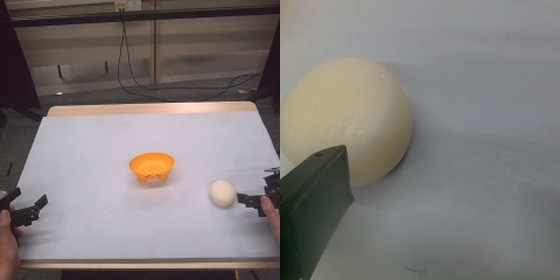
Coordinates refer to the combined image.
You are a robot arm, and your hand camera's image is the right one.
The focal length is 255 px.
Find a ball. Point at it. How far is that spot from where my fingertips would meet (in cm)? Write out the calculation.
Where the fingertips would meet: pixel (457, 154), depth ~ 11.2 cm
Ball: pixel (344, 119), depth ~ 11.8 cm
Forward = object depth - fingertip depth = 11.8 - 11.2 = 0.6 cm
Right of the fingertips ~ -5.2 cm
Down from the fingertips ~ -1.6 cm
Distance = sqrt(forward**2 + right**2 + down**2) = sqrt(0.6**2 + (-5.2)**2 + (-1.6)**2) = 5.5 cm
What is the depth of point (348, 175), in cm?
9.3
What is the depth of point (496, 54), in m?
0.158
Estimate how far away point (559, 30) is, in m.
0.155
